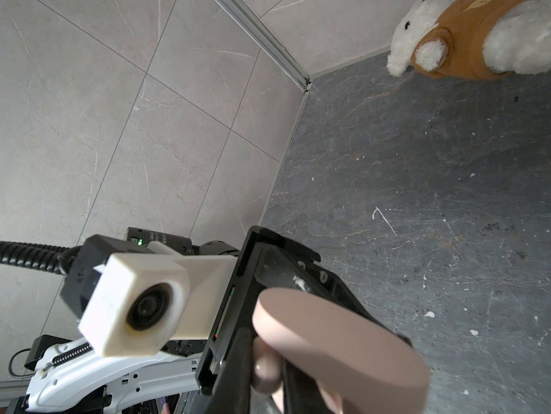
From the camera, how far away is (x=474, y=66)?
367 mm

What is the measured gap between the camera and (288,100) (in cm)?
83.2

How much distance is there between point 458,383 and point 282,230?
0.442 meters

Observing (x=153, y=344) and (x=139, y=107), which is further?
(x=139, y=107)

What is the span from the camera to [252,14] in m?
0.681

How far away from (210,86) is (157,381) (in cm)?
65.8

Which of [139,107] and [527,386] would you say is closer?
[527,386]

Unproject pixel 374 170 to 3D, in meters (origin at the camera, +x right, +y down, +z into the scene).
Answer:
(0.213, -0.073, 0.509)

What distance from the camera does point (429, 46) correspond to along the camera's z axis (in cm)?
37.1

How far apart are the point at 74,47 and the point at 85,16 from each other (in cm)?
6.7

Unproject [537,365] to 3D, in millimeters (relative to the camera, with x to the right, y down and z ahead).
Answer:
(304, 172, 279)

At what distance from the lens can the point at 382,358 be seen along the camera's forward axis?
6.6 centimetres

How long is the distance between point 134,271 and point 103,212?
23.49 inches

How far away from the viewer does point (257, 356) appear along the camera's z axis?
7.6 cm

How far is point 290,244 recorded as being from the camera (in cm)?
15.8

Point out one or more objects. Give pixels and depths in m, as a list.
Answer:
- peach earbud (265, 358): 0.074 m

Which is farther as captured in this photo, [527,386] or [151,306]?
[527,386]

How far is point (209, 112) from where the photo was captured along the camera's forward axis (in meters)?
0.671
